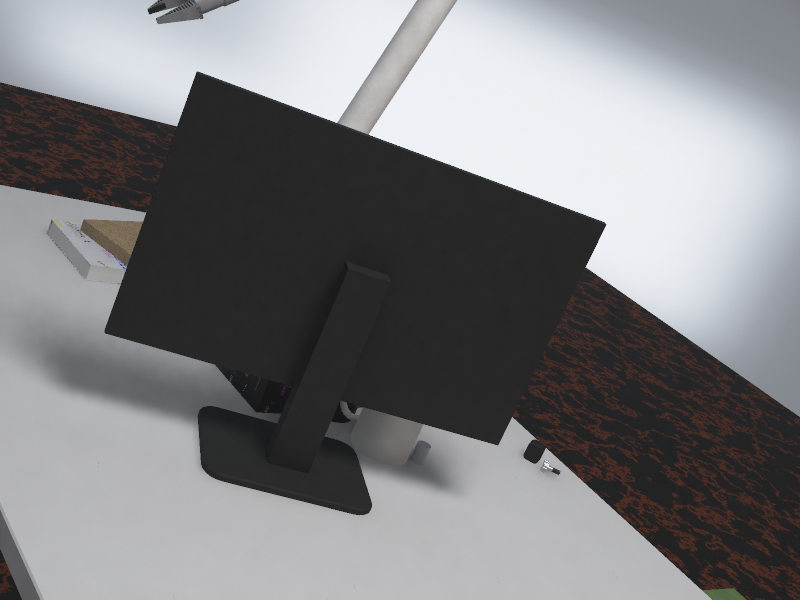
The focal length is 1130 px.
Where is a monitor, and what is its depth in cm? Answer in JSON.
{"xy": [341, 285], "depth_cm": 131.3}
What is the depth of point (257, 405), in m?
1.521
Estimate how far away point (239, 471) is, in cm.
133.9
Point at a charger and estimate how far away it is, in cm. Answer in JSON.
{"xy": [534, 451], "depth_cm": 174.4}
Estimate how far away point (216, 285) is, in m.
1.311
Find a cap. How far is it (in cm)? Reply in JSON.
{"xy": [420, 452], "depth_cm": 157.3}
